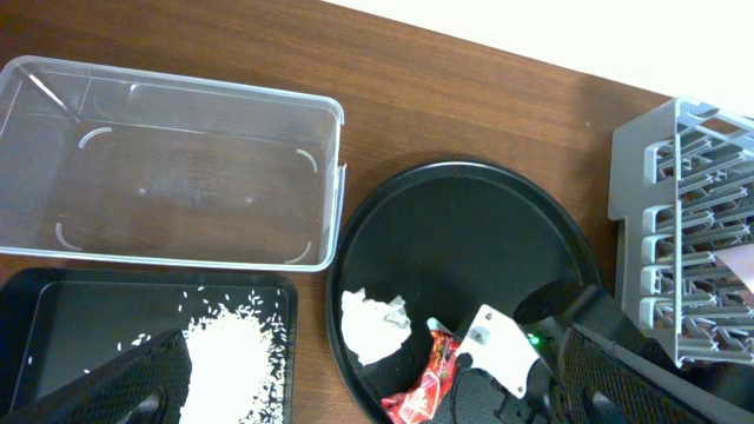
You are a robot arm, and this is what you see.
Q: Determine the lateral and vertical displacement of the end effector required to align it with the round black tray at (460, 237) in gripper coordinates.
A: Right 10.3 centimeters; down 17.8 centimeters.
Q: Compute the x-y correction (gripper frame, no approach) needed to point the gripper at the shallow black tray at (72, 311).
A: Left 31.6 centimeters; down 19.0 centimeters.
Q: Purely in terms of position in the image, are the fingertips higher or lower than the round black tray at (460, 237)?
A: Lower.
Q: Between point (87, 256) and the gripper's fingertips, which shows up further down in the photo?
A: The gripper's fingertips.
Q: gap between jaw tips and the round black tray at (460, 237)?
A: 42.0 centimeters.
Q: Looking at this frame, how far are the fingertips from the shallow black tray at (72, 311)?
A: 43.6 centimeters.
